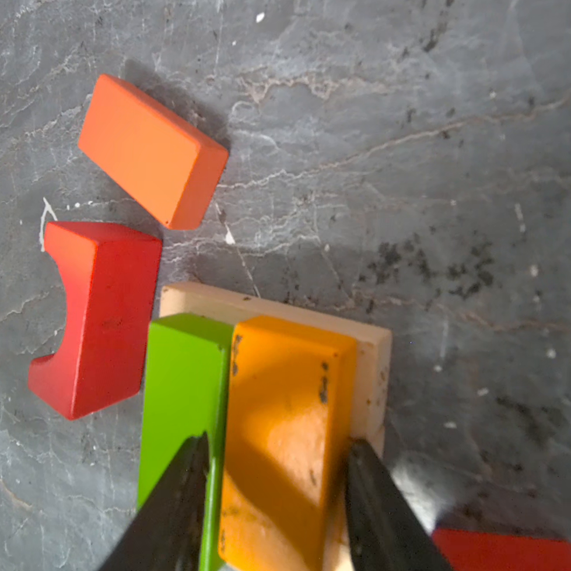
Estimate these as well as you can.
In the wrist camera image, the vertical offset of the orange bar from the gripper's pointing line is 2.1 cm up.
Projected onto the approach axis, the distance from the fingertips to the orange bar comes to 0.6 cm.
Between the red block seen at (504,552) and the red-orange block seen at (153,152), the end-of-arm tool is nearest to the red block.
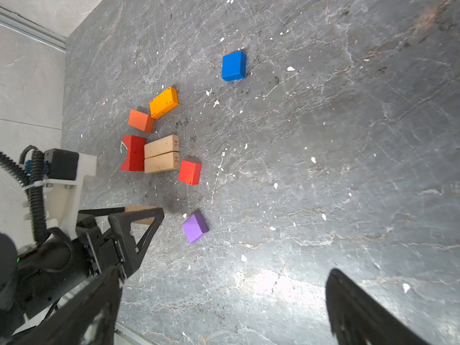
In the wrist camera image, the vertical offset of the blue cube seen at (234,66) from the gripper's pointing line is 6.4 cm up.
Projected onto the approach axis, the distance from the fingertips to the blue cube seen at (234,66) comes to 24.0 cm.
